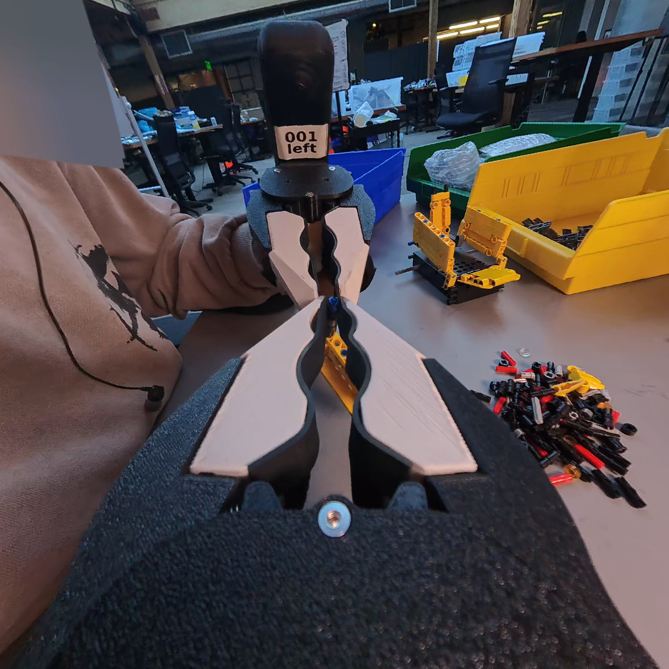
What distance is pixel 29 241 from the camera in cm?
20.7

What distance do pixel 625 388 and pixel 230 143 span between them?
5089 millimetres

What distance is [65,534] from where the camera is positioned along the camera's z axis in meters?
0.169

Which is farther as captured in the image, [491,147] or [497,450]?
[491,147]

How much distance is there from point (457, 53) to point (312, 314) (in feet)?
19.749

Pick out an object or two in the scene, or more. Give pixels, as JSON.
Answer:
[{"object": "partly built yellow-and-black model", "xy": [461, 251]}, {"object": "yellow beam", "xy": [338, 373]}, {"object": "blue pin", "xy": [331, 302]}, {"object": "yellow bin", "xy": [594, 225]}]

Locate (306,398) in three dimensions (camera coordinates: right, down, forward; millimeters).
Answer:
(-8, 17, 81)

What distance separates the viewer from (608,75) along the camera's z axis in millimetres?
4114

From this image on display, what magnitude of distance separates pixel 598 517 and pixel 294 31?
0.320 meters

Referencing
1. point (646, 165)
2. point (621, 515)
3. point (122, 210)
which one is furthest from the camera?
point (646, 165)

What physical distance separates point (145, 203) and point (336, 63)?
2.130 meters

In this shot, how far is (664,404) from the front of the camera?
207 mm

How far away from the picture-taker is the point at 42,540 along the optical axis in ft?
0.520

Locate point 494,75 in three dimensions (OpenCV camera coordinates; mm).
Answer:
(1605, -2599, 2866)

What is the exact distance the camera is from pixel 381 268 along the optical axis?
0.430m

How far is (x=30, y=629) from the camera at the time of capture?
0.167 metres

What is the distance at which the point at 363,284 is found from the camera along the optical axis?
0.227 meters

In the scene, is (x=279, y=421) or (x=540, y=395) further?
(x=540, y=395)
